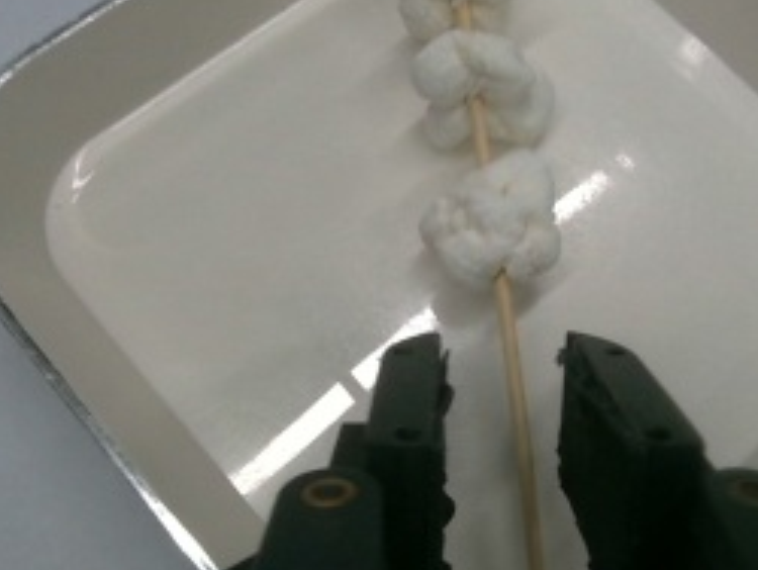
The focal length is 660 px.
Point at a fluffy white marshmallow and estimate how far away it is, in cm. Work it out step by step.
Pixel: (489, 231)
Endpoints: (438, 255), (552, 198)
Size in the image = √((552 - 438)² + (255 - 198)²) = 127 px
Actual size ≈ 1.8 cm
Distance from the camera = focal length × actual size / size in the image = 660 × 1.8 / 127 = 9.4 cm
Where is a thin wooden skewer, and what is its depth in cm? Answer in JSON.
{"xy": [501, 286], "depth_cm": 9.9}
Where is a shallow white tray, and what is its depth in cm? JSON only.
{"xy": [195, 171], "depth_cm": 12.7}
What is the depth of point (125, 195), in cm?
12.5
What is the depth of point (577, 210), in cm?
13.1
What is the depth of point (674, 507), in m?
0.069
